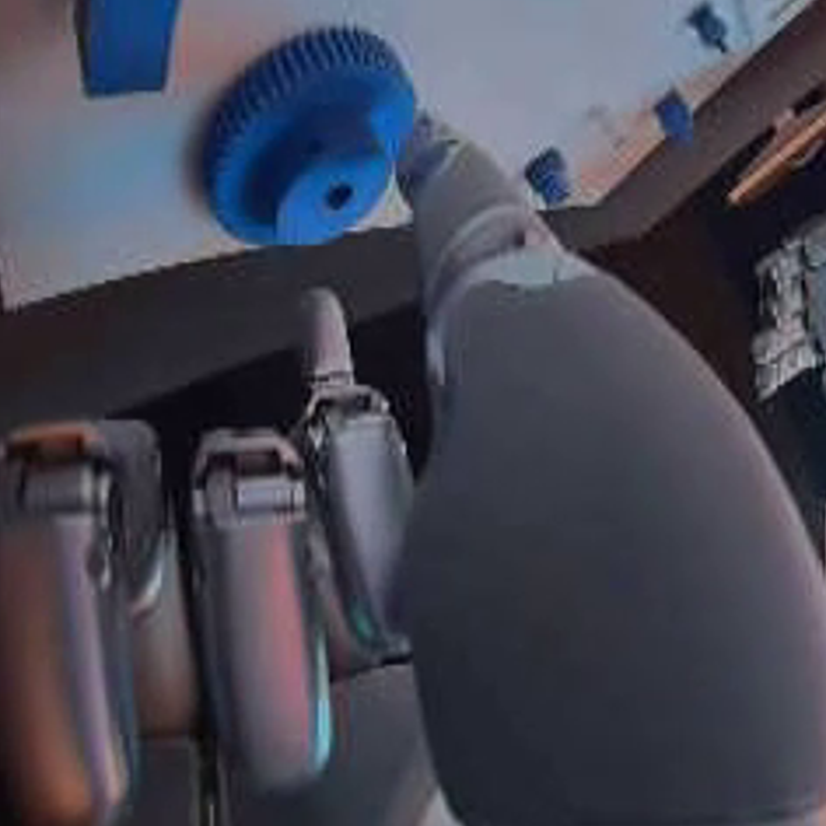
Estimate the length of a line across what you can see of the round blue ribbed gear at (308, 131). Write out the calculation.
Physical span ≈ 5.7 cm
Edges: (252, 244), (360, 28)
Apparent span = √((360 - 252)² + (244 - 28)²) = 241 px
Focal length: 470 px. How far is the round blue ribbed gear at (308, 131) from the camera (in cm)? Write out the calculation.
Depth = focal length × physical span / apparent span = 470 × 5.7 / 241 = 11.1 cm
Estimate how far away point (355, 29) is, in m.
0.104
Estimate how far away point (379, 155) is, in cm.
11.9
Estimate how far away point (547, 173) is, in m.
0.234
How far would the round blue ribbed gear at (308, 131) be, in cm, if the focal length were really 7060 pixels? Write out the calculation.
Depth = focal length × physical span / apparent span = 7060 × 5.7 / 241 = 167.0 cm
